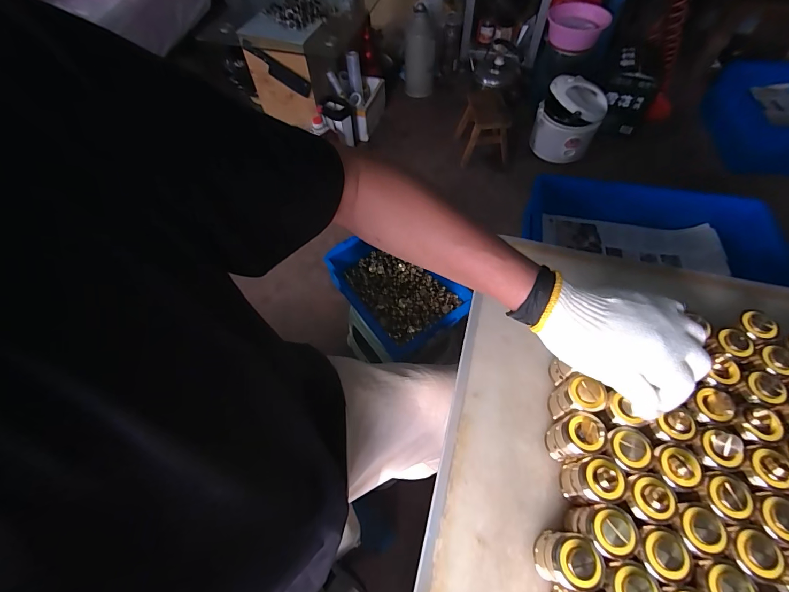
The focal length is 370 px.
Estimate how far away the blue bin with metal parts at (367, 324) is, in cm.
97.6
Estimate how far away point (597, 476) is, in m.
0.327
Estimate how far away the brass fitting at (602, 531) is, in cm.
32.8
